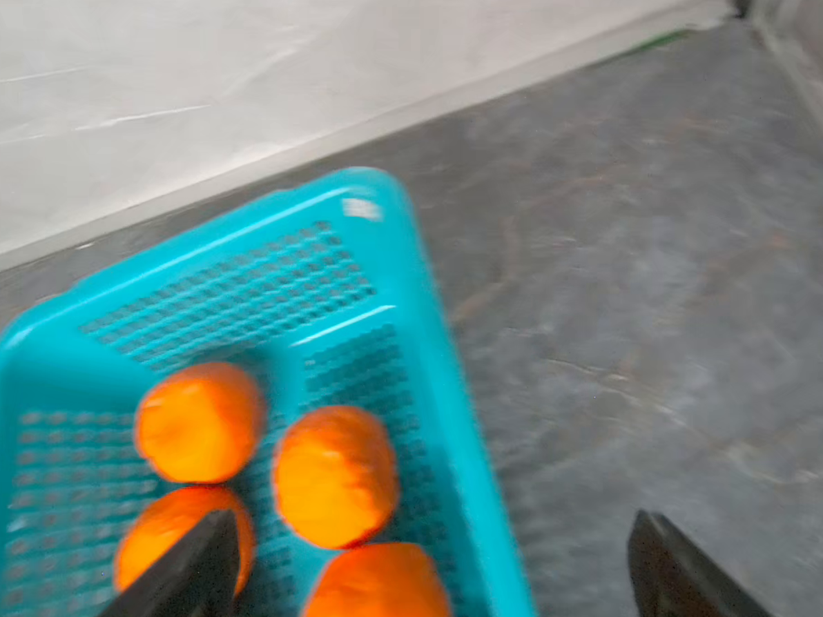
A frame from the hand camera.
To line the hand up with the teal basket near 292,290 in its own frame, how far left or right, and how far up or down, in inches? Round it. 4 left and 2 down
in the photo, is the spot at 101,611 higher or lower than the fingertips lower
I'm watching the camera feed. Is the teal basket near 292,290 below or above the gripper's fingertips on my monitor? above
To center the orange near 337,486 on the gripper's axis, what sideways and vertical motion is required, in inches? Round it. 2 left and 4 down
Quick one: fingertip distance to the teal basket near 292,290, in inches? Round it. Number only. 9
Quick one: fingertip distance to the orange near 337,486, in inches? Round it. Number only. 6
